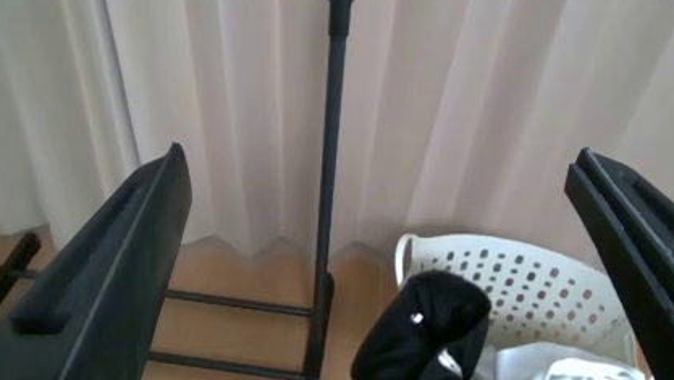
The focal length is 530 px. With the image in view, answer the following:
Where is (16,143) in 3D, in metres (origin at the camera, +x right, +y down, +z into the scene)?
(-0.719, -0.106, 1.190)

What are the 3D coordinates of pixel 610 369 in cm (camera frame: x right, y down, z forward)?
(41.1, 26.9, 77.9)

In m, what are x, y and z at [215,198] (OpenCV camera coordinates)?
(-0.289, 0.019, 1.274)

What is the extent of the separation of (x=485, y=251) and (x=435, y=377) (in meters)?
0.372

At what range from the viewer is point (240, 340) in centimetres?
118.4

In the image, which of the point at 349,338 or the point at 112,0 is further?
the point at 349,338

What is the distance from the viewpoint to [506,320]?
1.147 m

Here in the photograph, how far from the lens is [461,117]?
1.043m

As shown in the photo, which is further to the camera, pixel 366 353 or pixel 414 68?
pixel 414 68

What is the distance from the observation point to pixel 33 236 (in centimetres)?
133.1

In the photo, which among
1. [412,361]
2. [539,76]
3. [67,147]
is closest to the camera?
[412,361]

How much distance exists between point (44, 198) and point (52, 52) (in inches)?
14.38

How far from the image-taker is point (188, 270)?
4.336 ft

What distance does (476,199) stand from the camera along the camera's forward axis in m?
1.186

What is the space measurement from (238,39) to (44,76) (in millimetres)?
409

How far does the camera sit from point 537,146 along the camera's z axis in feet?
3.456

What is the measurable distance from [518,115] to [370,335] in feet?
1.691

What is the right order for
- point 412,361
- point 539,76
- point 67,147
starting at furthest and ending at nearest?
point 67,147
point 539,76
point 412,361

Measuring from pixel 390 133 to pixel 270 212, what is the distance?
0.372 m

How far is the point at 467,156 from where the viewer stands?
3.691ft

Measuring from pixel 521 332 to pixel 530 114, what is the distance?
477 millimetres

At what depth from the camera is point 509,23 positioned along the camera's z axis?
916 millimetres

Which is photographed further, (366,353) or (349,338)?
(349,338)
